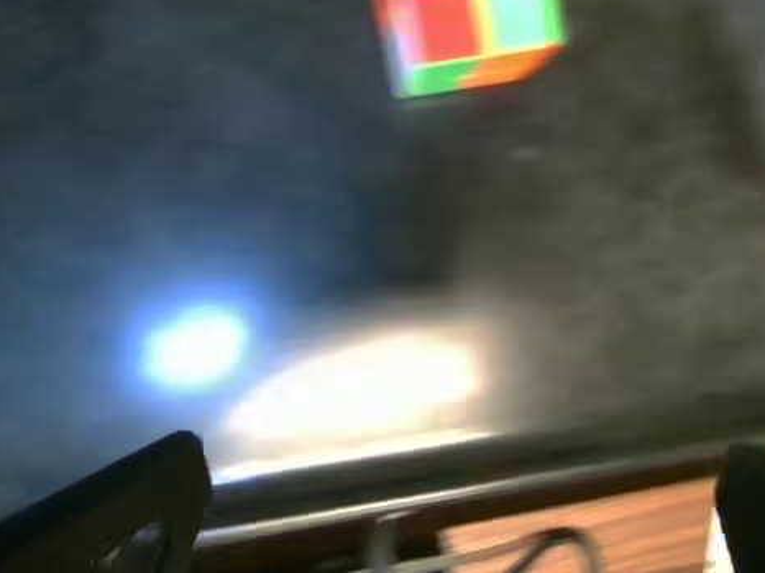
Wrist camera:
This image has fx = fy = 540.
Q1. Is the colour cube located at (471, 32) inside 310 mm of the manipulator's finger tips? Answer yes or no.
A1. yes

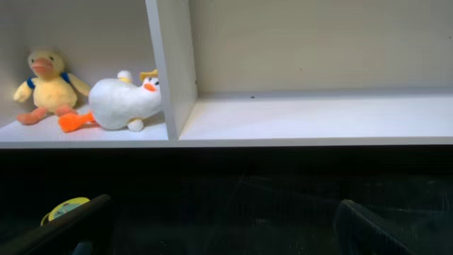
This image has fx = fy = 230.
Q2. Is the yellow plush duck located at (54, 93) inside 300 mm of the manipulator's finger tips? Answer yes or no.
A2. no

